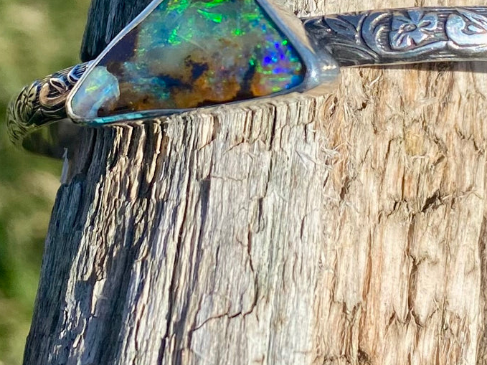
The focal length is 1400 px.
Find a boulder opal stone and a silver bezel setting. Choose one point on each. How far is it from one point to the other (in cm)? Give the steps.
Boulder opal stone: pixel (191, 54), depth ≈ 13.3 cm
Silver bezel setting: pixel (275, 12), depth ≈ 13.1 cm
Difference across the image ≈ 0.9 cm
Depth difference = 13.3 - 13.1 = 0.2 cm
Distance = √(difference across the image² + depth difference²) = √(0.9² + 0.2²) = 0.9 cm
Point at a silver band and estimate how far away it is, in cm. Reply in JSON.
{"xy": [406, 43], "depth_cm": 13.1}
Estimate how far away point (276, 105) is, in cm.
13.3
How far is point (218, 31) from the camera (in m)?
0.13
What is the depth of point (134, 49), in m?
0.14
